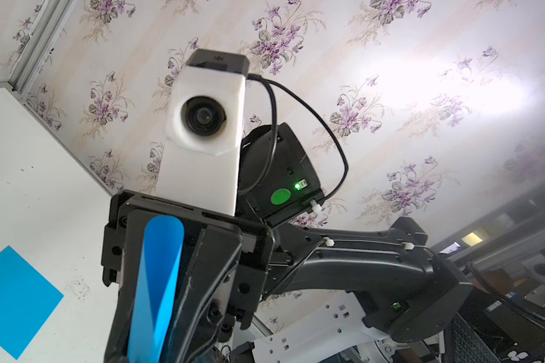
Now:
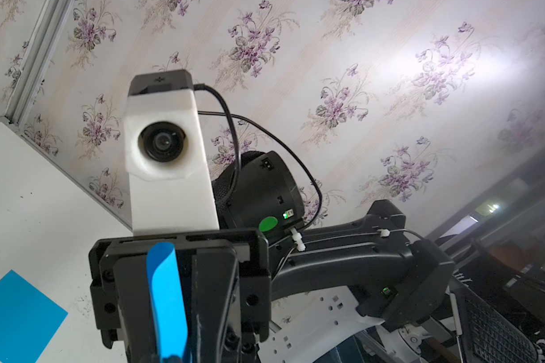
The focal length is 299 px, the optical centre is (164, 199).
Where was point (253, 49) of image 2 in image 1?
[275, 45]
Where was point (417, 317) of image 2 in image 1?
[422, 335]
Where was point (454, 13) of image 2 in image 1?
[482, 35]
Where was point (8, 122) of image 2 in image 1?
[11, 89]
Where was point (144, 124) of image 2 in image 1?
moved
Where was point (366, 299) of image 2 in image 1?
[374, 311]
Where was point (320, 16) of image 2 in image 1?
[348, 20]
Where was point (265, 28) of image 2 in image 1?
[290, 25]
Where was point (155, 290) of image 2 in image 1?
moved
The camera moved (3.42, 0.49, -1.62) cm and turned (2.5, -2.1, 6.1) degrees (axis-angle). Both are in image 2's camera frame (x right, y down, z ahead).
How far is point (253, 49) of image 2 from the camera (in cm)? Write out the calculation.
In image 1: (275, 45)
Lens distortion: small, but non-square pixels can throw off triangulation
Estimated depth ≈ 68.3 cm
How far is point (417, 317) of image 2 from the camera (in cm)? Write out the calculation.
In image 1: (422, 335)
Lens distortion: small, but non-square pixels can throw off triangulation
Estimated depth ≈ 36.4 cm
